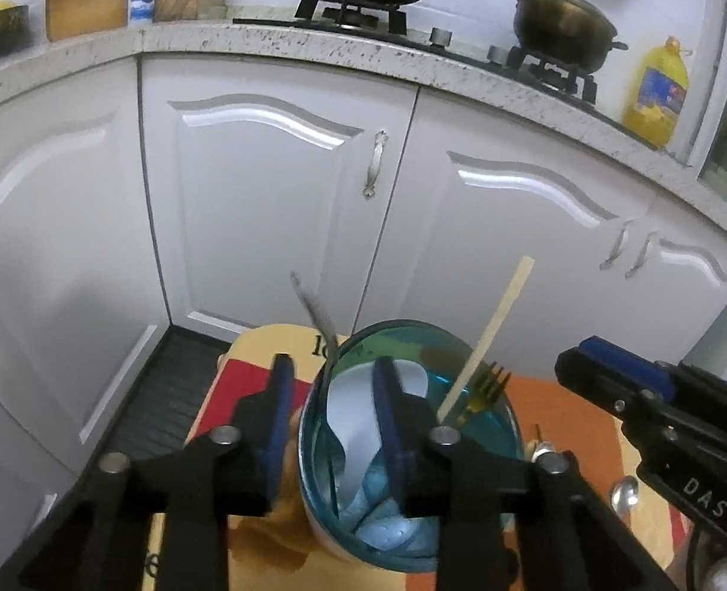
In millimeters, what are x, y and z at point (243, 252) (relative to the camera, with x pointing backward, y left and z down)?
(-668, 228, -81)

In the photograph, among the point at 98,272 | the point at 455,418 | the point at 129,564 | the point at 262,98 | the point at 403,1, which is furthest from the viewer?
the point at 403,1

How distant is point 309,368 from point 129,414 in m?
0.64

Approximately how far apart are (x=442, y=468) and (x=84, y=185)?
587 mm

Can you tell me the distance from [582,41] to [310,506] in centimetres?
82.5

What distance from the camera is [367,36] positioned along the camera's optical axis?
50.1 centimetres

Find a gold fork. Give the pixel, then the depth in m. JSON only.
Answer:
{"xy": [485, 387], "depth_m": 0.194}

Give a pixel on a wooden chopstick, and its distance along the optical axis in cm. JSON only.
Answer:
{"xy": [488, 336], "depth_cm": 18.9}

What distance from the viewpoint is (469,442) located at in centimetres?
8.3

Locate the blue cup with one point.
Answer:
(423, 541)

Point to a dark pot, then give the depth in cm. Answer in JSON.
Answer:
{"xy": [562, 25], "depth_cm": 48.5}

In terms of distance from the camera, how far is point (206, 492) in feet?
0.20

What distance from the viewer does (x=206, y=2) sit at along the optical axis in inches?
25.33

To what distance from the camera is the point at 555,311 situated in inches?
25.71

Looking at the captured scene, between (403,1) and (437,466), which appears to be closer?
(437,466)

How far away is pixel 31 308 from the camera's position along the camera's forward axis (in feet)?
1.17

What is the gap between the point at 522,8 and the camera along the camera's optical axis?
1.719 feet

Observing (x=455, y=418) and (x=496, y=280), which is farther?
(x=496, y=280)

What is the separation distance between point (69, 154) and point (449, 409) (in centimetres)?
54.7

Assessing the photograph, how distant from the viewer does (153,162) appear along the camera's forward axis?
1.814 ft

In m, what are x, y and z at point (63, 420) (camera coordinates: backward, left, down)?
(-0.458, 0.524, 0.231)
